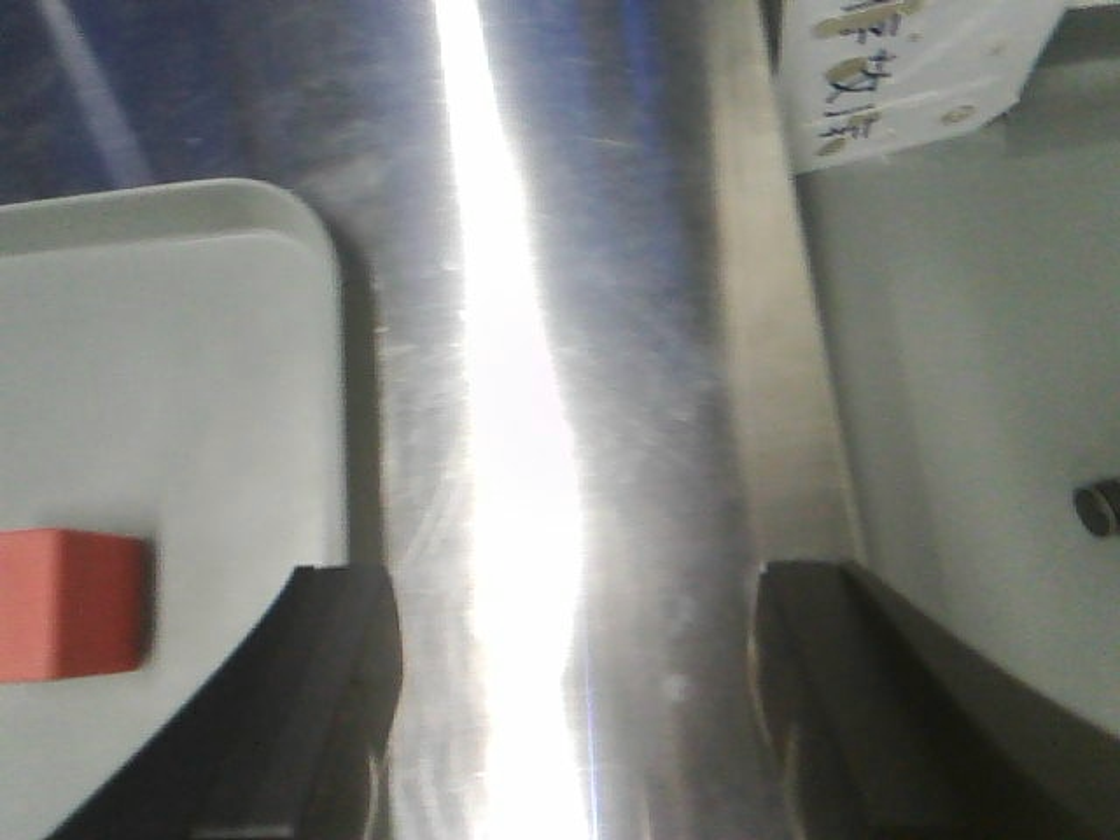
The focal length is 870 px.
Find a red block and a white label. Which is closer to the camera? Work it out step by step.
Red block: pixel (69, 604), depth: about 21.1 cm
White label: pixel (910, 72), depth: about 98.1 cm
Compare the depths: 21.1 < 98.1
Closer to the camera: red block
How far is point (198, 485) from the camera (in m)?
0.25
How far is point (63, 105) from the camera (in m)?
0.29
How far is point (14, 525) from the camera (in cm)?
25.3
